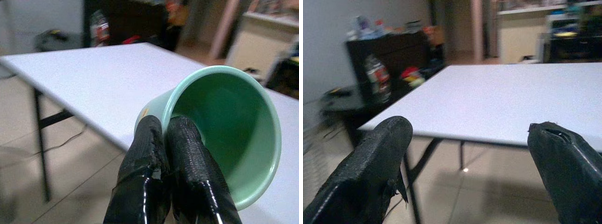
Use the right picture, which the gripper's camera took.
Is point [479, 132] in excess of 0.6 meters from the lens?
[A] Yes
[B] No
B

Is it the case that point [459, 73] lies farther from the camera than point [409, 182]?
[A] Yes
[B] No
A

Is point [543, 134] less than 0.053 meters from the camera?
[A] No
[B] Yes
A

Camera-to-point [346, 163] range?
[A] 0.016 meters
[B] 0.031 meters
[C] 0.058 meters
C

